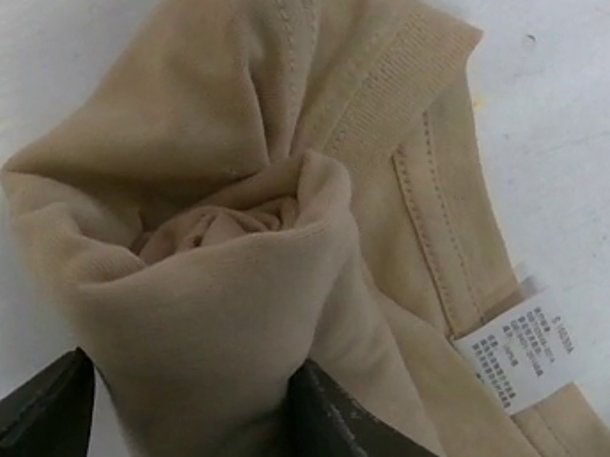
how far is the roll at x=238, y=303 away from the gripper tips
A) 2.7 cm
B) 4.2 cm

A) 2.7 cm

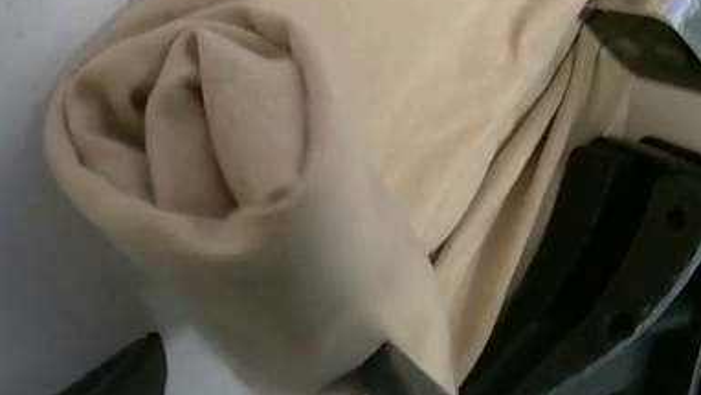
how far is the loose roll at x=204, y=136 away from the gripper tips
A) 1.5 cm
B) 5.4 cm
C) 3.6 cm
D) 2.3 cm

B) 5.4 cm

